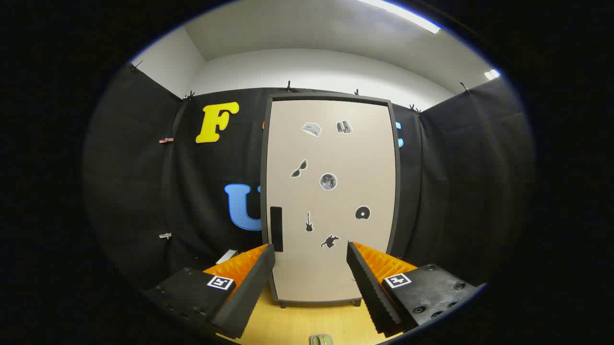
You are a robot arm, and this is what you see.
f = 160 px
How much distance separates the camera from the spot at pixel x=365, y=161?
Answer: 14.3 inches.
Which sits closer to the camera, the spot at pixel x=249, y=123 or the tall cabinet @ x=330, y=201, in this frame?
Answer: The tall cabinet @ x=330, y=201.
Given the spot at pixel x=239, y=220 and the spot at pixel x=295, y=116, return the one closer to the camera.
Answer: The spot at pixel x=295, y=116.
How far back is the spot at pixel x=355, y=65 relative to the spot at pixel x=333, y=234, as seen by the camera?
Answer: 22.1 inches.
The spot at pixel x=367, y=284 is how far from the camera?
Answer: 3.1 inches.
